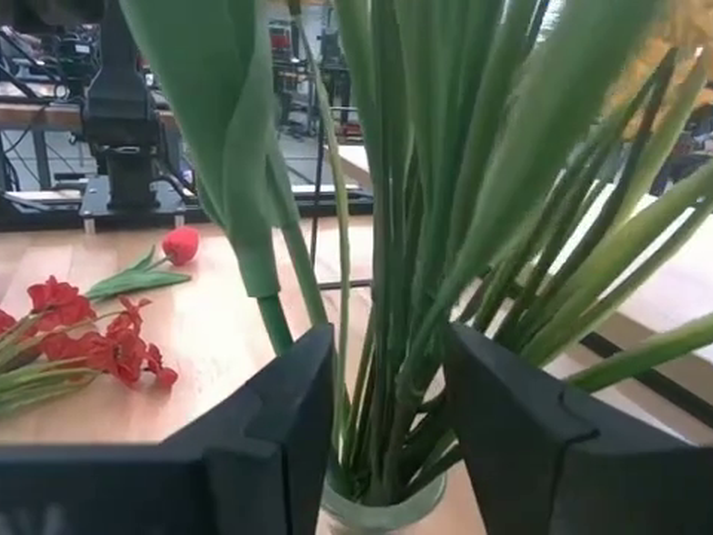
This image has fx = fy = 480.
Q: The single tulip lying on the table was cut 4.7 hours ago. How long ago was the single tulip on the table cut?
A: 4.7 hours ago
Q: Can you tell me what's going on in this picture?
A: A gripper with two dark fingers reaches around green stems standing in a vase on a wooden table, with red flowers lying to the left and a cluttered workspace behind.
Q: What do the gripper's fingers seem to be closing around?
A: Green stems in a vase
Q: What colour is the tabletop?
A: Light wood brown
Q: The flowers seen at <455, 223> further away than the point at <536, 94>? Yes or no?
A: yes
